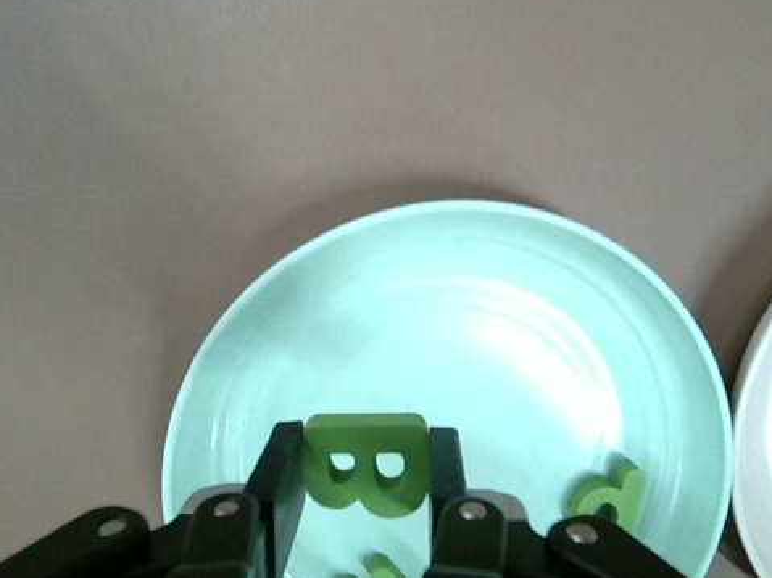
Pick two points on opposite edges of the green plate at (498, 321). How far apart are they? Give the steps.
Actual size: about 17.9 cm
Opposite edges: (203, 344), (727, 406)
Size in the image = sqrt((727 - 203)^2 + (406 - 344)^2) = 528 px
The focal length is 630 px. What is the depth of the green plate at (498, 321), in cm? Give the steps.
Distance = focal length * actual size / size in the image = 630 * 17.9 / 528 = 21.4 cm
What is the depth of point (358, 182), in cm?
22.6
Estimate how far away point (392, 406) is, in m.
0.232
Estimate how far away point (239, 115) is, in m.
0.219
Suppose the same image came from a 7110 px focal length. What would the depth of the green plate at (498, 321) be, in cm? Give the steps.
Distance = focal length * actual size / size in the image = 7110 * 17.9 / 528 = 241.0 cm
